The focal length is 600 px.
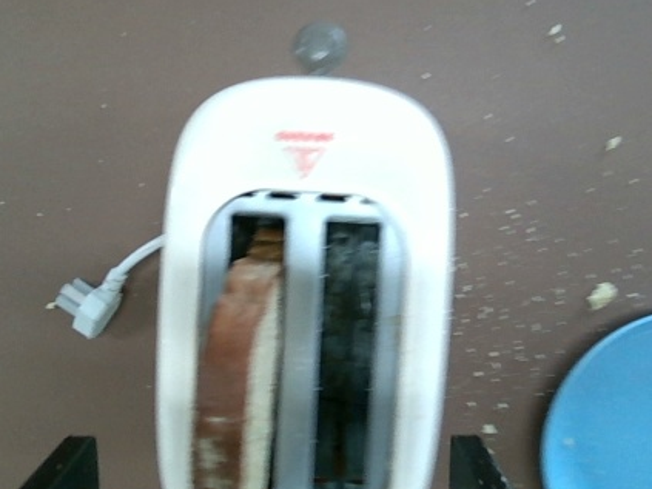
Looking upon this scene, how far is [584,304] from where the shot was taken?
0.421 metres

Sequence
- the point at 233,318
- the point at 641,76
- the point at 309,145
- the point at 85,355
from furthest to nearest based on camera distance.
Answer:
the point at 85,355, the point at 641,76, the point at 309,145, the point at 233,318

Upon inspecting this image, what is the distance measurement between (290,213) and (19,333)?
11.01 inches

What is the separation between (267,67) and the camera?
1.340ft

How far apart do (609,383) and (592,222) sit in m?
0.111

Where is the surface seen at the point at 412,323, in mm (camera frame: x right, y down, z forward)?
(37, 34, 262)

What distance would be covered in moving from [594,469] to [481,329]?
0.416 ft

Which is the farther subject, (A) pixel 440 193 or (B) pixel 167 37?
(B) pixel 167 37

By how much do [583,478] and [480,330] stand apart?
12.7 cm

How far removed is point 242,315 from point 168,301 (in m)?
0.070

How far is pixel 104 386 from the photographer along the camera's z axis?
43.3 centimetres

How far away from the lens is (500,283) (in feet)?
1.380

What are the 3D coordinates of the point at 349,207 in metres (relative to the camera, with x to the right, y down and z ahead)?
(0.010, -0.016, 0.261)

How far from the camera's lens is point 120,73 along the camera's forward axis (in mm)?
410

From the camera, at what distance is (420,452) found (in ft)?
0.887

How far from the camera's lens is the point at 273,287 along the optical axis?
241mm

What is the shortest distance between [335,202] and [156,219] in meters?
0.201

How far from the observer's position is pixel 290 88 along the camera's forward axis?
25.6cm

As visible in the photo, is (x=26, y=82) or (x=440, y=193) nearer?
(x=440, y=193)

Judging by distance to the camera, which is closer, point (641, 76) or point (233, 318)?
point (233, 318)

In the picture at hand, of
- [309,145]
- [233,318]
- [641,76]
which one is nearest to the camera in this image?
[233,318]

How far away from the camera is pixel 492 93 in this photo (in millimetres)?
407

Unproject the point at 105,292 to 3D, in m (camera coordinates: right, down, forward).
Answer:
(-0.151, 0.033, 0.407)
